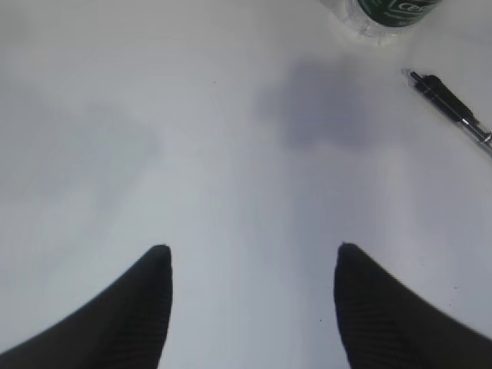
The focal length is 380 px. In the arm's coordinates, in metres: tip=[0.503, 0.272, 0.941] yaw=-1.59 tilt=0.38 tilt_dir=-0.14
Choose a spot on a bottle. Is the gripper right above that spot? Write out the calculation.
Bottle: pixel (374, 18)
Where the gripper would land: (239, 216)
Error right in the image ~ 0.095 m
Error up in the image ~ 0.146 m
Image right, in the arm's axes = (cos(yaw), sin(yaw)) = (cos(-1.59), sin(-1.59)) = (-0.019, -1.000)
Image up, in the arm's axes = (-sin(yaw), cos(yaw)) = (1.000, -0.019)
Move = error right * image right + error up * image up = 0.095 * (-0.019, -1.000) + 0.146 * (1.000, -0.019) = (0.144, -0.098) m
Target = tip + move = (0.503, 0.272) + (0.144, -0.098) = (0.647, 0.174) m
Distance to move = sqrt(0.144**2 + (-0.098)**2) = 0.174 m
Lined up (within 0.02 m)? 0.174 >= 0.02, so no
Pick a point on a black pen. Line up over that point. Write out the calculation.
Black pen: pixel (429, 86)
Where the gripper would land: (239, 216)
Error right in the image ~ 0.142 m
Error up in the image ~ 0.101 m
Image right, in the arm's axes = (cos(yaw), sin(yaw)) = (cos(-1.59), sin(-1.59)) = (-0.019, -1.000)
Image up, in the arm's axes = (-sin(yaw), cos(yaw)) = (1.000, -0.019)
Move = error right * image right + error up * image up = 0.142 * (-0.019, -1.000) + 0.101 * (1.000, -0.019) = (0.098, -0.144) m
Target = tip + move = (0.503, 0.272) + (0.098, -0.144) = (0.601, 0.128) m
Distance to move = sqrt(0.098**2 + (-0.144)**2) = 0.174 m
Lined up already (within 0.02 m)? 0.174 >= 0.02, so no
